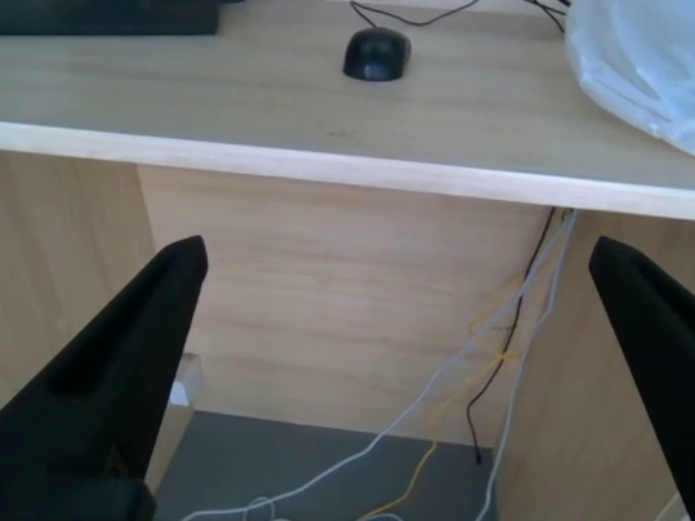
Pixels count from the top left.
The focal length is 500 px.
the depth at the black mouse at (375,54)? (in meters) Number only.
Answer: 0.401
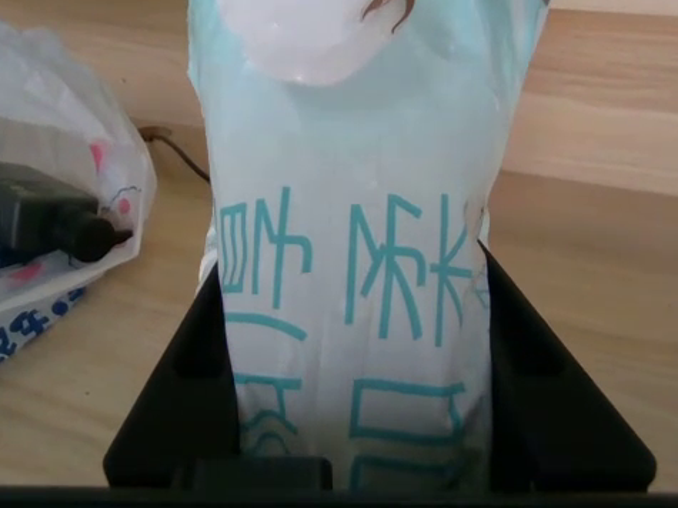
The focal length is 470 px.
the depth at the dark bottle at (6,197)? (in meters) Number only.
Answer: 0.281
